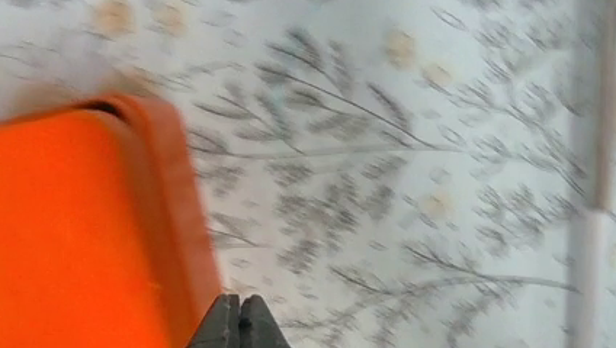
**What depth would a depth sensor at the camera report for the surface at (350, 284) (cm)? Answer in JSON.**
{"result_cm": 28.2}

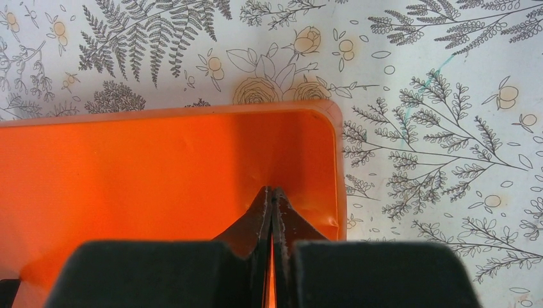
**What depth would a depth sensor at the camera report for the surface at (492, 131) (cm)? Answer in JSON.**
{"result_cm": 17.1}

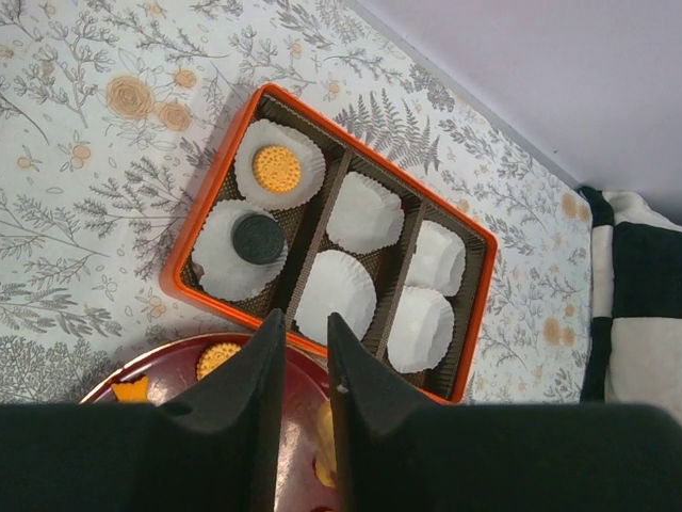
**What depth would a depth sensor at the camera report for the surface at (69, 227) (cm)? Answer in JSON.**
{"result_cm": 35.2}

